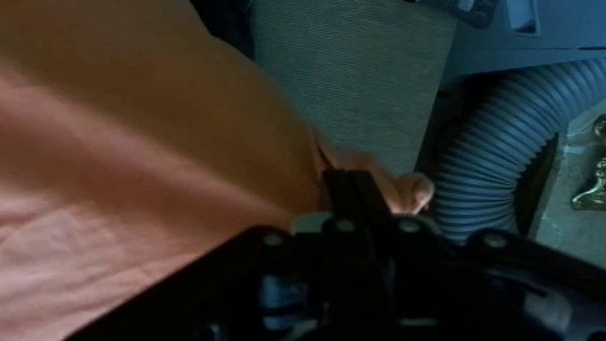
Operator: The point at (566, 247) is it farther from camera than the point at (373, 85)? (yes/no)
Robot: Yes.
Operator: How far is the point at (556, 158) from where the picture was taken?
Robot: 98.6 centimetres.
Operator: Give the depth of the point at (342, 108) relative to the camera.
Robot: 54.8 centimetres.
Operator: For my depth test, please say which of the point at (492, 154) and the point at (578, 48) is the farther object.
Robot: The point at (492, 154).
